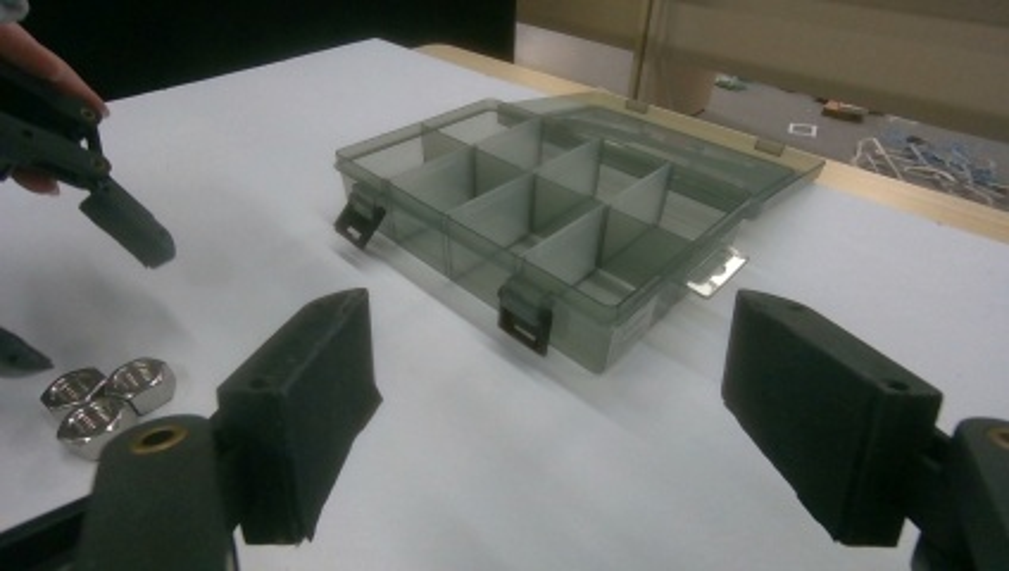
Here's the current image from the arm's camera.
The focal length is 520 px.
Which vertical edge of the frame is not the closest one to the metal nut at column 93, row 424, right or left?
right

Would the horizontal pixel coordinate of the centre be larger than that of the shiny steel hex nut at column 141, row 381?
yes

